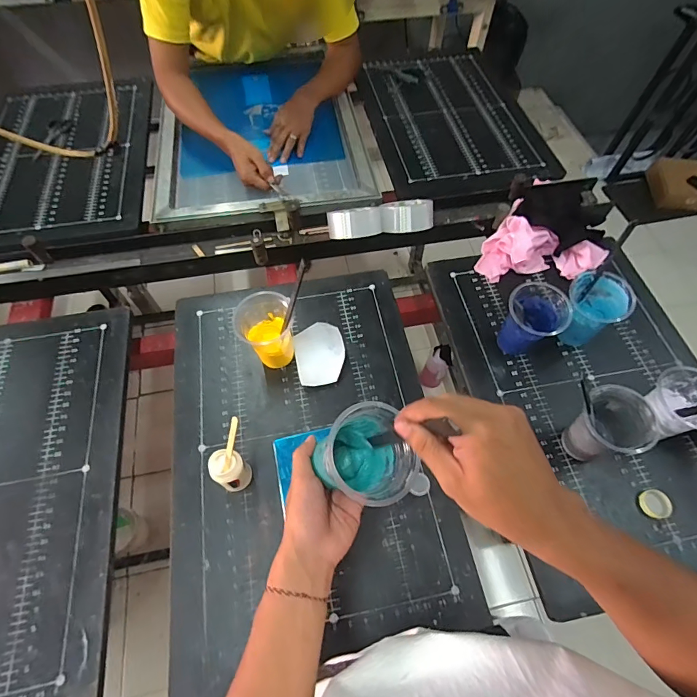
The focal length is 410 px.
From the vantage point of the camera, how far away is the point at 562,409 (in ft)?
2.11

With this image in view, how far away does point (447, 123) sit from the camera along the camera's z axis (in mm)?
1007

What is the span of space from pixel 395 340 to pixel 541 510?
446 millimetres

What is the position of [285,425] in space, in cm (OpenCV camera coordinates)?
(-9.7, 11.9, 62.7)

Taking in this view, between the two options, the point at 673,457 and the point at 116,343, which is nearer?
the point at 673,457

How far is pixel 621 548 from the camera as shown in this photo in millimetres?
279

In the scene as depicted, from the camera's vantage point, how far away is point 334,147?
0.95m

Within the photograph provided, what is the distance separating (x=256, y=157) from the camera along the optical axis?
79.9cm

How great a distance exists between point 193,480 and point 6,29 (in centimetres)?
211.4

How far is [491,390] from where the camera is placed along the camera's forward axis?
25.74 inches

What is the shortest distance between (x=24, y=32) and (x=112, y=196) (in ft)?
4.87

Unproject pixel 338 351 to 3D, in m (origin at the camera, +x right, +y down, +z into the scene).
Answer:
(-0.016, 0.005, 0.667)

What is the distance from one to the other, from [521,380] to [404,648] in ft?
1.43

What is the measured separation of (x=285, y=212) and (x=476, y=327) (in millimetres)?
424

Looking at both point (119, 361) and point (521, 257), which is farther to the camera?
point (521, 257)

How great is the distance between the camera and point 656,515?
0.55 metres

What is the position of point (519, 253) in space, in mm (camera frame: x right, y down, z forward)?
(316, -175, 750)

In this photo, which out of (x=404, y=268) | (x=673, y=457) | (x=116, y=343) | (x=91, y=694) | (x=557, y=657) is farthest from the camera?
(x=404, y=268)

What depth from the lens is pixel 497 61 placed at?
194.6 cm

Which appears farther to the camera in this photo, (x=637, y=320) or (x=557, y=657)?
(x=637, y=320)

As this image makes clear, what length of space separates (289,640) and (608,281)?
2.076 feet

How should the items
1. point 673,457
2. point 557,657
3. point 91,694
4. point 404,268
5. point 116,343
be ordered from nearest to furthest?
1. point 557,657
2. point 91,694
3. point 673,457
4. point 116,343
5. point 404,268

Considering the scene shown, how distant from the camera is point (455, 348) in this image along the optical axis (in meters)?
0.70
